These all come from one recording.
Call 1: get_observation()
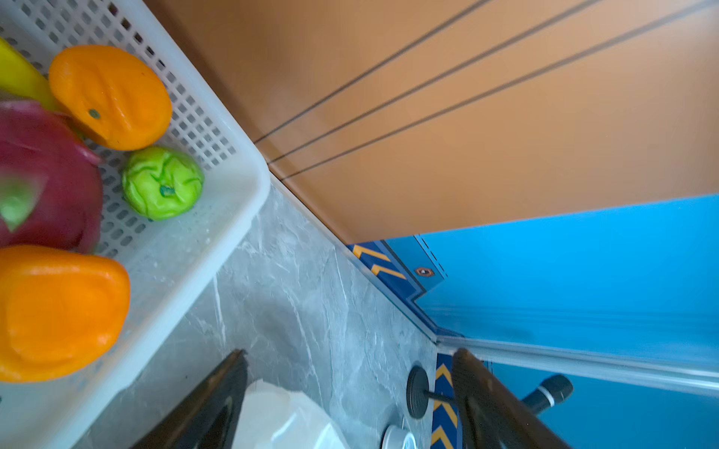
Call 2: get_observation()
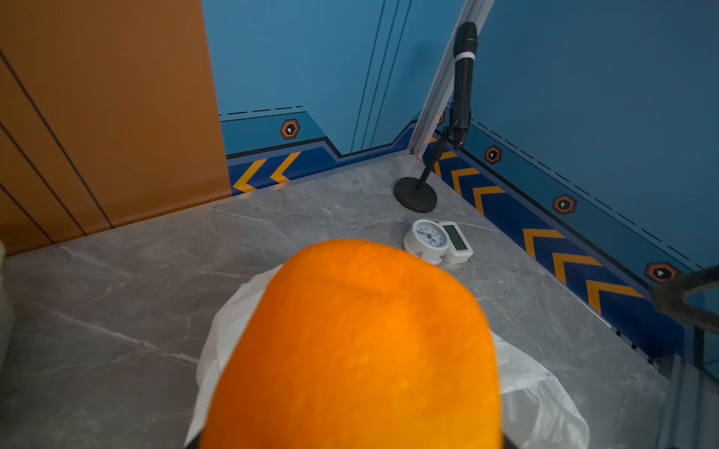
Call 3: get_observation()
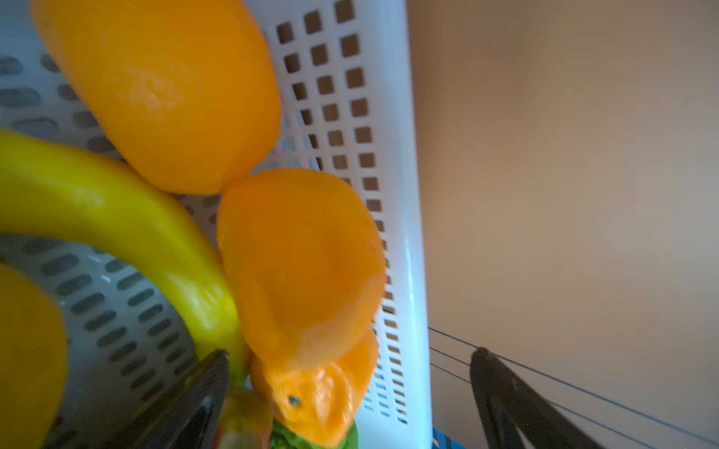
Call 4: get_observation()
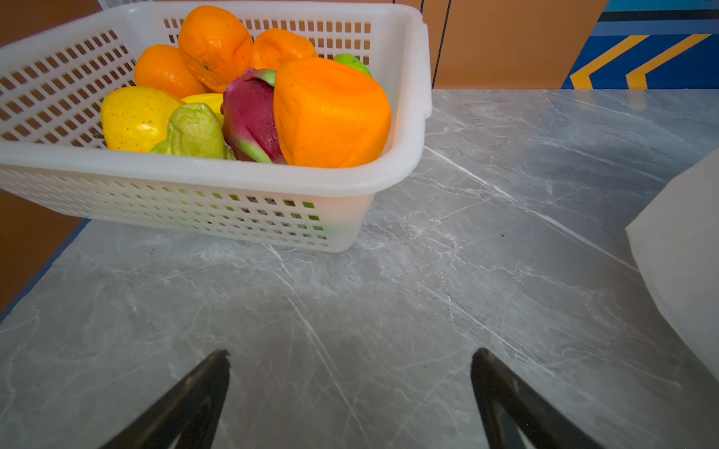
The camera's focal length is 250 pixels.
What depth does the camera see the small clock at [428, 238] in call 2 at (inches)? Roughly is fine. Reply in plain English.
Close to 20 inches.
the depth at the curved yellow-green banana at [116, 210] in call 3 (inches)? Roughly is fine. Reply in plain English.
I'd estimate 3 inches.
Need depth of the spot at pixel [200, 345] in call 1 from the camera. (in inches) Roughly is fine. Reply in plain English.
12 inches.
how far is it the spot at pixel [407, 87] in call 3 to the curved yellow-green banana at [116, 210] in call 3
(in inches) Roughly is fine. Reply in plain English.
Best guess: 4 inches.
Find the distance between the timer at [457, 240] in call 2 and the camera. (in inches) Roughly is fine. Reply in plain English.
Estimated at 21 inches.
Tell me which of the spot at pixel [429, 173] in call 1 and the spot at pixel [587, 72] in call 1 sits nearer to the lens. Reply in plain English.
The spot at pixel [587, 72] in call 1.
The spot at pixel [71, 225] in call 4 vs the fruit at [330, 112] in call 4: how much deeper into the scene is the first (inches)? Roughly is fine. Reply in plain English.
Depth difference is 4 inches.
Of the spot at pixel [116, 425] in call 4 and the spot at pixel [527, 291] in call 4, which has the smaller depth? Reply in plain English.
I'd say the spot at pixel [116, 425] in call 4.
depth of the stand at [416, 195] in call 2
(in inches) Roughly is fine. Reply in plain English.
The depth is 25 inches.
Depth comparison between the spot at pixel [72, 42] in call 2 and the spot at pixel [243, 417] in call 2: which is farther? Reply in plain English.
The spot at pixel [72, 42] in call 2 is further away.
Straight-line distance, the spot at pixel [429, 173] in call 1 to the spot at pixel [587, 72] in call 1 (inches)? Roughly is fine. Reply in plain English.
Around 7 inches, point to point.
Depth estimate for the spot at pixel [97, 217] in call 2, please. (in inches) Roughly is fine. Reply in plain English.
Maybe 17 inches.
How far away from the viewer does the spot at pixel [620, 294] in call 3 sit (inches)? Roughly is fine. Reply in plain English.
Estimated at 6 inches.
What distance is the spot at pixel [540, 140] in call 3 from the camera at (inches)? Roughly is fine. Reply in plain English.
Its depth is about 5 inches.
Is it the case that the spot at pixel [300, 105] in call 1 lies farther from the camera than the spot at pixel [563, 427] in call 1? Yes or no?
no
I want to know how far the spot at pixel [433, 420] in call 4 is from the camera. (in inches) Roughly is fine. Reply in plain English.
5 inches or so.
